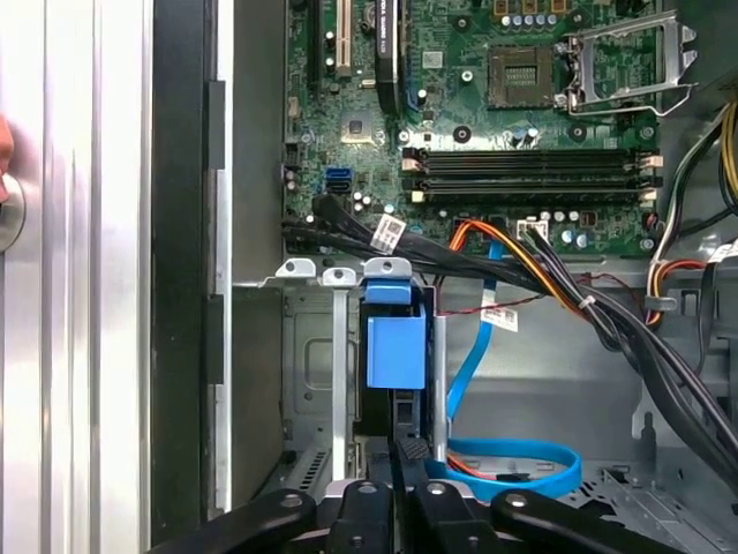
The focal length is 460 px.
Q: Which object, the surface at (x=181, y=226) or the surface at (x=70, y=428), has more distance to the camera?
A: The surface at (x=70, y=428).
Q: farther from camera: the surface at (x=265, y=510) or the surface at (x=172, y=397)?
A: The surface at (x=172, y=397).
Q: the depth at the surface at (x=318, y=404)?
A: 0.326 m.
Q: From this vantage point, how far off is the surface at (x=212, y=163)?
A: 0.161 m.
Q: Straight-line distance, the surface at (x=313, y=85) to the surface at (x=265, y=510)?
A: 0.274 m.
Q: I'd like the distance from the camera to the surface at (x=313, y=85).
A: 0.306 m.
Q: how far is it the surface at (x=212, y=163) to the surface at (x=181, y=226)
A: 0.025 m.
